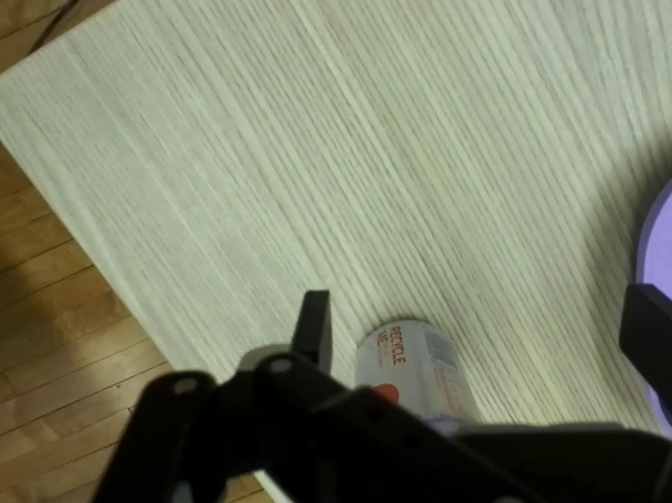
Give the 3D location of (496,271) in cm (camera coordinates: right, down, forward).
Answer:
(8.6, 1.1, 28.8)

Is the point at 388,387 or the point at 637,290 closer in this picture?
the point at 637,290

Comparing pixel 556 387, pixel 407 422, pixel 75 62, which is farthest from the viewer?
pixel 556 387

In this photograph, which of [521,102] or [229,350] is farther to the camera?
[229,350]

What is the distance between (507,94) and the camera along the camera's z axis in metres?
0.26

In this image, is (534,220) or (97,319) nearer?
(534,220)

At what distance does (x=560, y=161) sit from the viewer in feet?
0.89

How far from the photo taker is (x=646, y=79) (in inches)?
10.21

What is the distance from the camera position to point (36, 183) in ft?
0.95

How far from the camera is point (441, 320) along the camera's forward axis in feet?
0.97

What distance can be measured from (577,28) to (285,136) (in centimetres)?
15.1

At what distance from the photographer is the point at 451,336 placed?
29.9 centimetres

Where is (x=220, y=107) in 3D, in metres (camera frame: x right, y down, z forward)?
(-0.056, -0.071, 0.273)

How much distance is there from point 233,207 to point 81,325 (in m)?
0.91

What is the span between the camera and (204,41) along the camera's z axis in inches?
10.43

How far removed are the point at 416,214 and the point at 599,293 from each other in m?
0.11

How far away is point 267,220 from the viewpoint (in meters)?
0.29

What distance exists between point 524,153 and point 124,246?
0.21 m

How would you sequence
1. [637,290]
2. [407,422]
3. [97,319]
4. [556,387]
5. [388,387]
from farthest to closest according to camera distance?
[97,319] → [556,387] → [388,387] → [637,290] → [407,422]

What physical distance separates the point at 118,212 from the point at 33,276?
0.89 metres

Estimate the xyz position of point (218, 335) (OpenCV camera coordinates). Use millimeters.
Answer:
(-64, 46, 304)

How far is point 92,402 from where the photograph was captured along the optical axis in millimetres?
1118

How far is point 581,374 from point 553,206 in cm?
10.1
